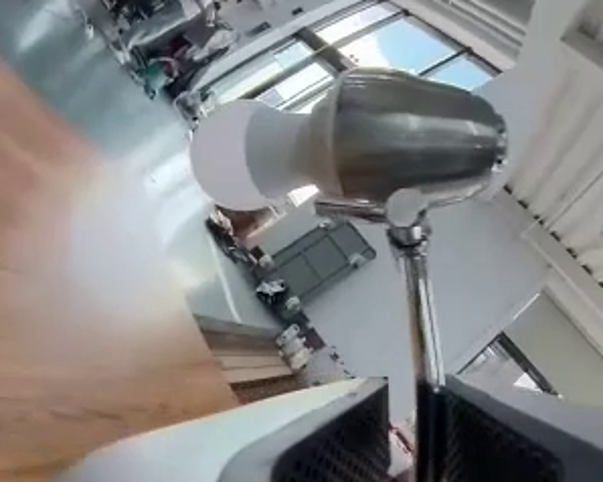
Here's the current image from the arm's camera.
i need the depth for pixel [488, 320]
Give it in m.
2.466

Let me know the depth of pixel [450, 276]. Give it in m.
2.729

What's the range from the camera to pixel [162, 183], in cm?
288.5

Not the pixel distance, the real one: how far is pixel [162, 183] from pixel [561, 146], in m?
3.424

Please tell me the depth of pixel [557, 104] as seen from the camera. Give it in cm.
147.9

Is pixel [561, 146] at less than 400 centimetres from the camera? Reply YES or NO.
YES.

